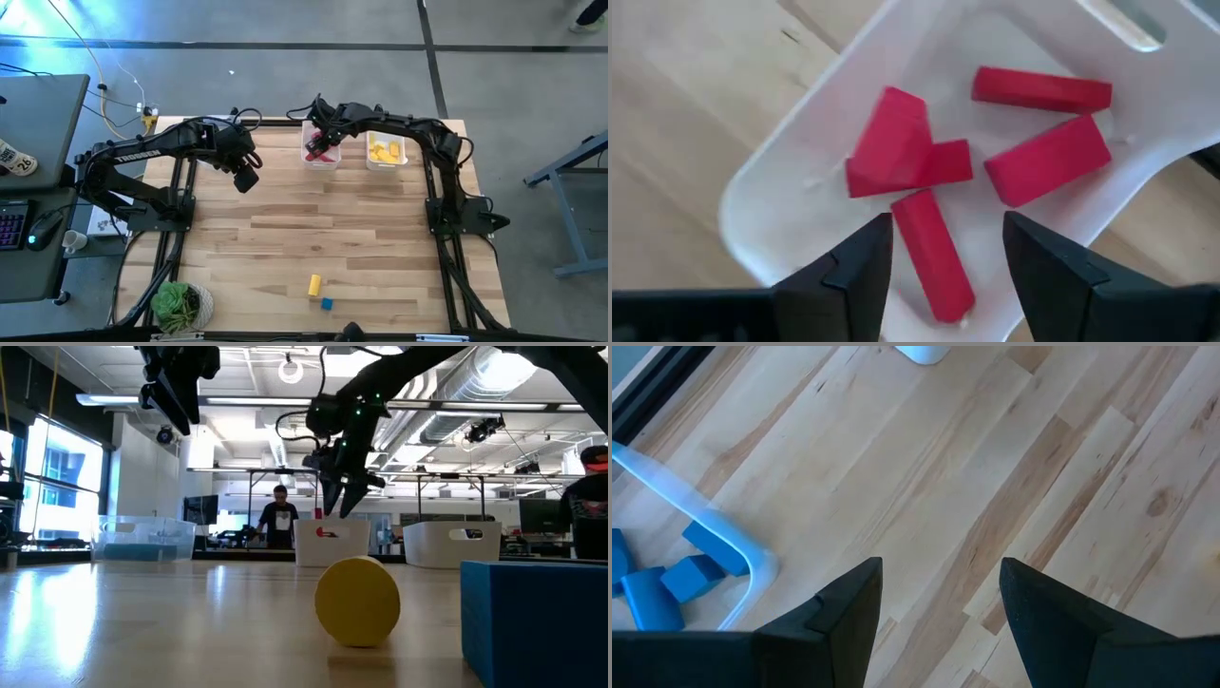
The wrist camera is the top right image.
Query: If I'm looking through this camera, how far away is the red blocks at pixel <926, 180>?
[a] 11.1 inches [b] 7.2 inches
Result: b
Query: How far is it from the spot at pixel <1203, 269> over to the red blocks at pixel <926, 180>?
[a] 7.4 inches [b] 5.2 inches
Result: a
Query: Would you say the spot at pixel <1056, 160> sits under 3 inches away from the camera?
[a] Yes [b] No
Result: b
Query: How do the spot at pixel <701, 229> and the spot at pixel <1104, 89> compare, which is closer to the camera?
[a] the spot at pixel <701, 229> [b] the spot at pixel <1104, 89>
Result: b
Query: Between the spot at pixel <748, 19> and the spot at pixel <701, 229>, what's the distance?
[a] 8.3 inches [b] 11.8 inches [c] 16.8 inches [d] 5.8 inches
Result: d
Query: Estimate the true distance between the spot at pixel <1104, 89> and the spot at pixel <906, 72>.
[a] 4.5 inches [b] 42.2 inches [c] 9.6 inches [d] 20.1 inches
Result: a
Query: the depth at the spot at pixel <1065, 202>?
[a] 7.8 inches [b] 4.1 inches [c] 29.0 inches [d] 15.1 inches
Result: a
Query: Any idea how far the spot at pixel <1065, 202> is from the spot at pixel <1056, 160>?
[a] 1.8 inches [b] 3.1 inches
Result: a
